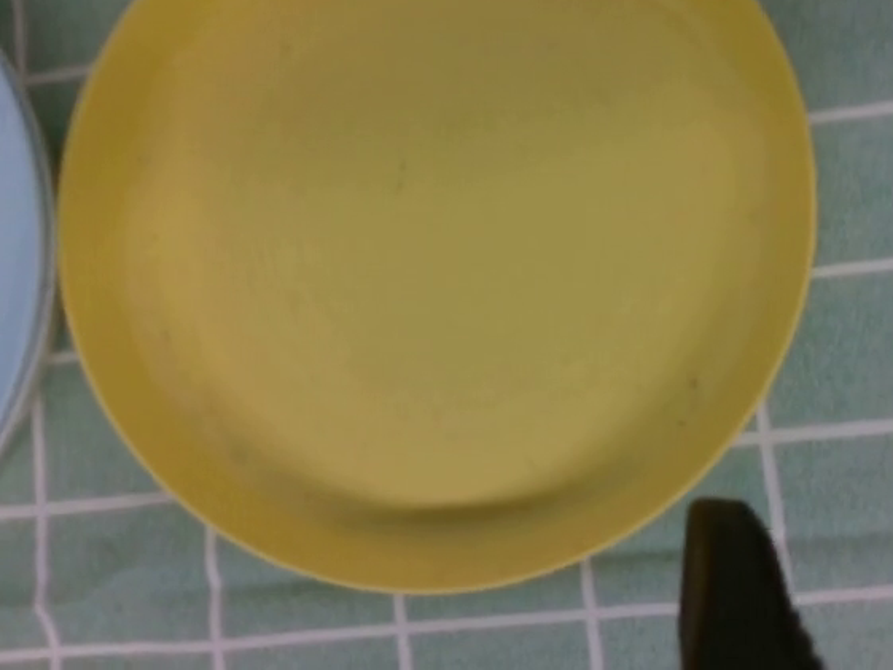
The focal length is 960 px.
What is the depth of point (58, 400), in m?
0.283
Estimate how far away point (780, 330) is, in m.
0.244
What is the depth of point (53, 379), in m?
0.283
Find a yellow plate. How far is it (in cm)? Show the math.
Position in the image: (438, 223)
Edges: (59, 249), (814, 249)
Apparent size = 814 - 59 = 755 px
Real size ~ 20.5 cm
Distance from the camera = focal length * real size / apparent size = 960 * 20.5 / 755 = 26.1 cm
